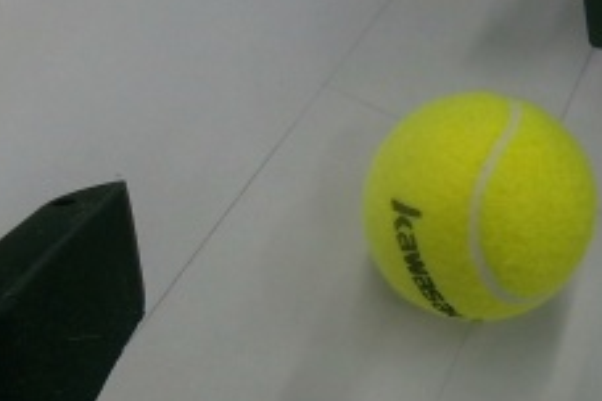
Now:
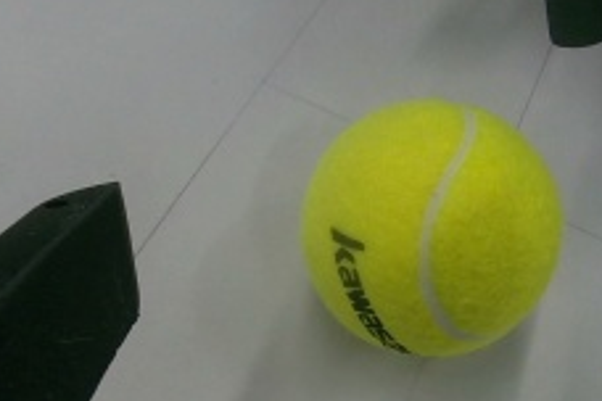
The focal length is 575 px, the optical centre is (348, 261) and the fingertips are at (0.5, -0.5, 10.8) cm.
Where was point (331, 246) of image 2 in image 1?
[391, 215]
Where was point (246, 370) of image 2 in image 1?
[307, 333]
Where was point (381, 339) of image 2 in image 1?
[432, 299]
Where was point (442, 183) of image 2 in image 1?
[489, 158]
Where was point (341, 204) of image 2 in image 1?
[401, 179]
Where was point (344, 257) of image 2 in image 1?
[403, 224]
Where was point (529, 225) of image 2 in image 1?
[566, 198]
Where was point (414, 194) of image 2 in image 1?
[465, 168]
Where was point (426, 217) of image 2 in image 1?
[475, 187]
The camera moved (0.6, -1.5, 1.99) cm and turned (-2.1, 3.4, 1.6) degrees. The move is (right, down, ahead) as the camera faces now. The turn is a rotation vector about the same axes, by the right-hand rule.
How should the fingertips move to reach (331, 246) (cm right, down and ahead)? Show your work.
In image 1: (391, 215)
Lens distortion: small
Corrected for the turn = (391, 215) rotated by (2.1, -3.4, -1.6) degrees = (355, 193)
Disparity in y = 193 − 246 = -53 px
Pixels from centre = 193 − 261 = -68 px
Depth = (focal length × move down − pixels from centre × move ahead) ÷ disparity = (575 × (-1.5) − (-68) × 1.99) ÷ (-53) = (-862.5 − (-135.32)) ÷ (-53) = -727.18 ÷ (-53) = 13.7 cm
Right of the camera = (x − centre x) × depth ÷ focal length = (331 − 348) × 13.7 ÷ 575 = -0.4 cm
Down from the camera = (y − centre y) × depth ÷ focal length = (246 − 261) × 13.7 ÷ 575 = -0.4 cm
Offset = (right, down, depth) − fingertips = (-0.4, -0.4, 13.7) − (0.5, -0.5, 10.8) = (-0.9, 0.1, 2.9) cm
Between the fingers? no
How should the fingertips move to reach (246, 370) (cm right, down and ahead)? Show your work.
In image 1: (307, 333)
Lens distortion: small
Corrected for the turn = (307, 333) rotated by (2.1, -3.4, -1.6) degrees = (274, 314)
Disparity in y = 314 − 370 = -56 px
Pixels from centre = 314 − 261 = 53 px
Depth = (focal length × move down − pixels from centre × move ahead) ÷ disparity = (575 × (-1.5) − 53 × 1.99) ÷ (-56) = (-862.5 − 105.47) ÷ (-56) = -967.97 ÷ (-56) = 17.3 cm
Right of the camera = (x − centre x) × depth ÷ focal length = (246 − 348) × 17.3 ÷ 575 = -3.1 cm
Down from the camera = (y − centre y) × depth ÷ focal length = (370 − 261) × 17.3 ÷ 575 = 3.3 cm
Offset = (right, down, depth) − fingertips = (-3.1, 3.3, 17.3) − (0.5, -0.5, 10.8) = (-3.6, 3.8, 6.5) cm
Between the fingers? no
